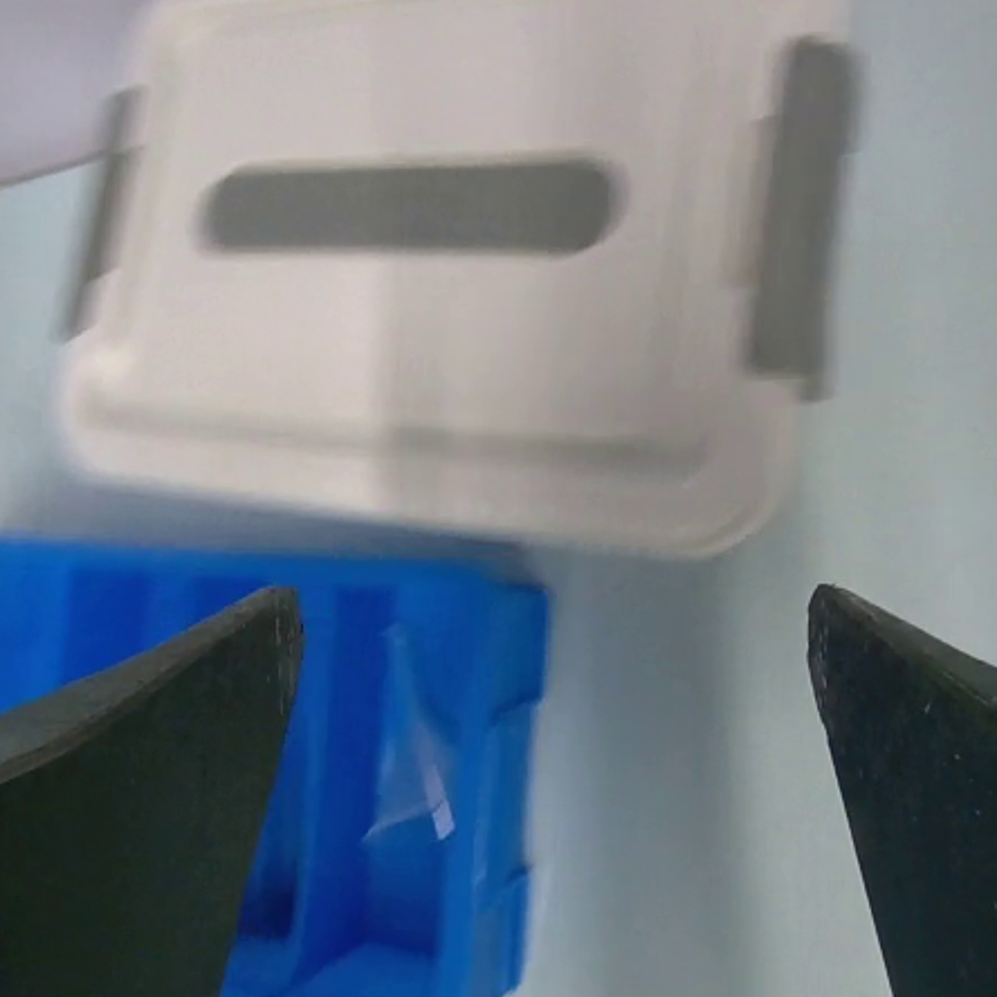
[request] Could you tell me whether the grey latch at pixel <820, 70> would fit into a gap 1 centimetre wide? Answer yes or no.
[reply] no
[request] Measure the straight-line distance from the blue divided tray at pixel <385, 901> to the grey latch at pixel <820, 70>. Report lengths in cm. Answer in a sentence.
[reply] Measured point to point, the blue divided tray at pixel <385, 901> and the grey latch at pixel <820, 70> are 39.8 centimetres apart.
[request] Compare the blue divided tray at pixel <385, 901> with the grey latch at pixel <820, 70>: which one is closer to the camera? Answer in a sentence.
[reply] Between the blue divided tray at pixel <385, 901> and the grey latch at pixel <820, 70>, the lens is nearest to the grey latch.
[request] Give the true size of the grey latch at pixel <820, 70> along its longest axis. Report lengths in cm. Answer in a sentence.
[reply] The longest measurement of the grey latch at pixel <820, 70> is around 10.0 centimetres.
